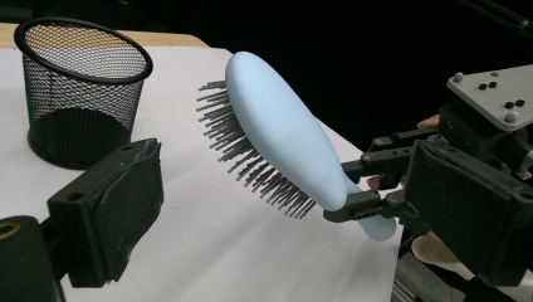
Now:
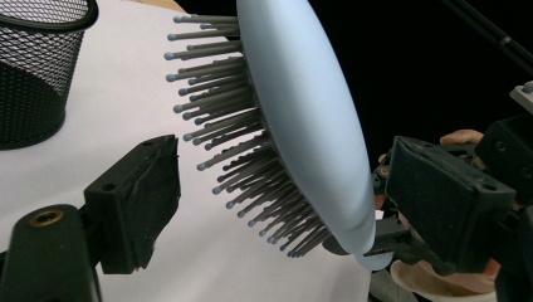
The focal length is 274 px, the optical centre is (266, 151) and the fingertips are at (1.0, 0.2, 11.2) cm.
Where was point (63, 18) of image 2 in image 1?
[127, 74]
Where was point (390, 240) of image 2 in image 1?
[371, 206]
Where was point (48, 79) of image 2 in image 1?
[118, 117]
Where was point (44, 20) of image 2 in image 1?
[115, 77]
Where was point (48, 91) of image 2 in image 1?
[117, 126]
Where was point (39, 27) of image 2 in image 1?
[112, 81]
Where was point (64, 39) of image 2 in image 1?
[128, 88]
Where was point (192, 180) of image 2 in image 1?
[225, 182]
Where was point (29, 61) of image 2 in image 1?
[106, 104]
